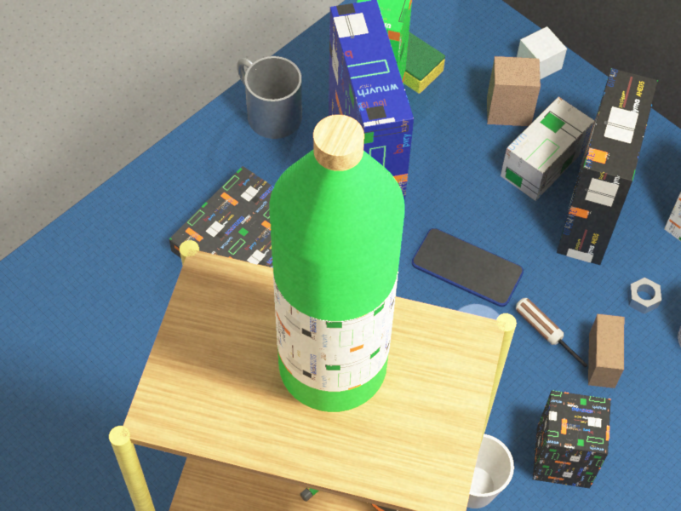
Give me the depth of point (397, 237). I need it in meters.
0.82
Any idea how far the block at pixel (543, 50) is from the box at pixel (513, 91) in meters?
0.12
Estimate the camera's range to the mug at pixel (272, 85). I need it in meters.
1.83
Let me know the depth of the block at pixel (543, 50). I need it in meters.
1.85
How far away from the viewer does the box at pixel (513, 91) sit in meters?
1.77
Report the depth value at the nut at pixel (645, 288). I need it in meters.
1.69
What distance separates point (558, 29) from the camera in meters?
2.15
